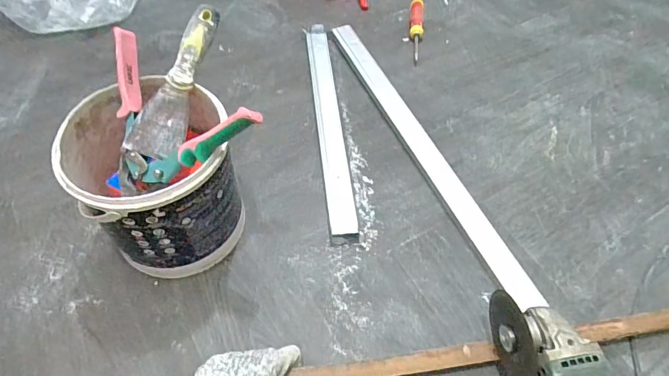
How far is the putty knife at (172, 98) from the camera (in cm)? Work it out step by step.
Edges: (219, 14), (142, 155)
Physical span across the view ≈ 18.5 cm
Apparent span = √((219 - 142)² + (155 - 14)²) = 161 px
Focal length ≈ 440 px
Depth = focal length · physical span / apparent span = 440 · 18.5 / 161 = 50.6 cm
